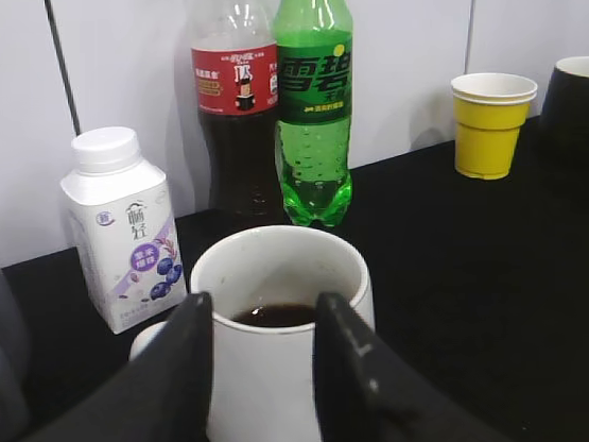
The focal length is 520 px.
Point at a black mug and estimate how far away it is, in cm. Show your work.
Pixel: (564, 120)
Edges: (564, 58), (564, 162)
Size in the image = 162 − 58 = 104 px
Real size ≈ 10.3 cm
Distance from the camera = focal length × real size / size in the image = 520 × 10.3 / 104 = 51.5 cm
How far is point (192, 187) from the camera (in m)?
0.456
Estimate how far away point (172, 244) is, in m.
0.334
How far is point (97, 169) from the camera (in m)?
0.307
